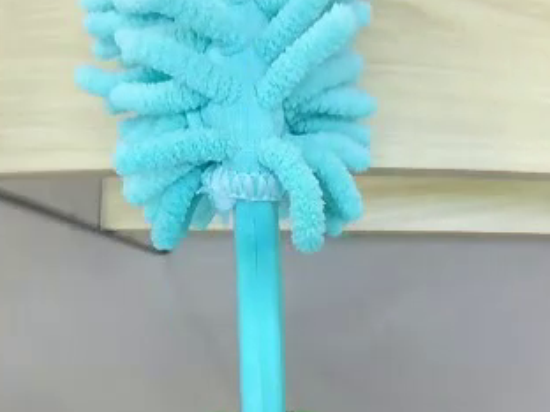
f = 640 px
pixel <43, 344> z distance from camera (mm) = 549
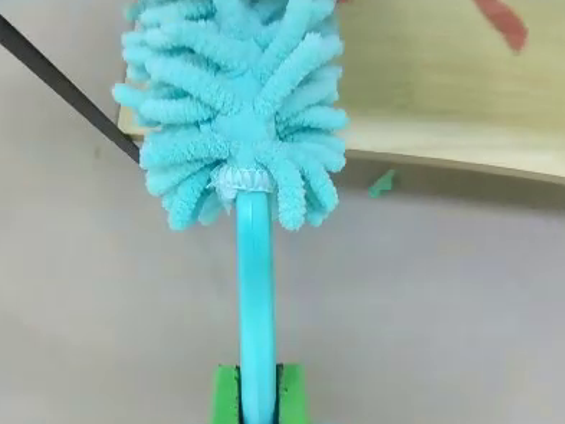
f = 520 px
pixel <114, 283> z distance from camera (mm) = 423
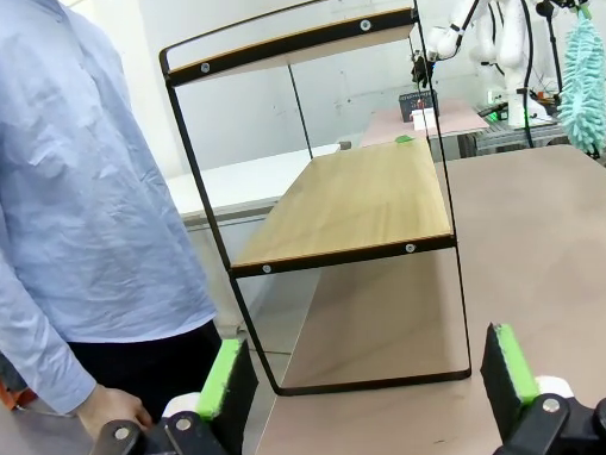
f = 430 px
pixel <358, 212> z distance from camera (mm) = 436
